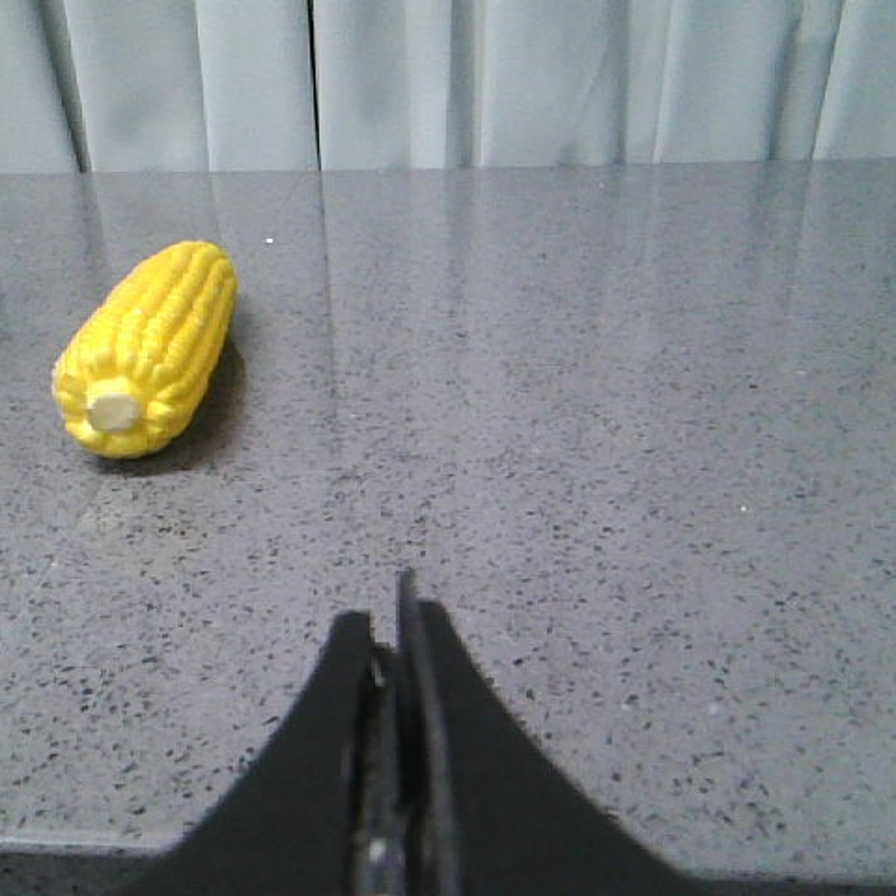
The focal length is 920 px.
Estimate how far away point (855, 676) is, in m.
0.221
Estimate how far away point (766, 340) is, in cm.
40.3
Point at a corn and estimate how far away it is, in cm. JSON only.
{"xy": [133, 372], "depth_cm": 30.2}
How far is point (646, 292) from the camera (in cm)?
46.4
